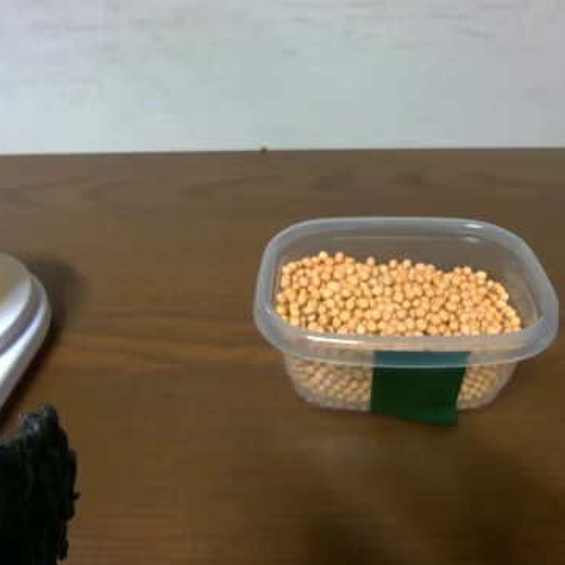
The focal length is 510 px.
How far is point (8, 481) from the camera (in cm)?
7.5
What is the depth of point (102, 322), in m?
0.372
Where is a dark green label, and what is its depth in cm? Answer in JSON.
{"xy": [416, 391], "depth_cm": 27.6}
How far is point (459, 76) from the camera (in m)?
0.553
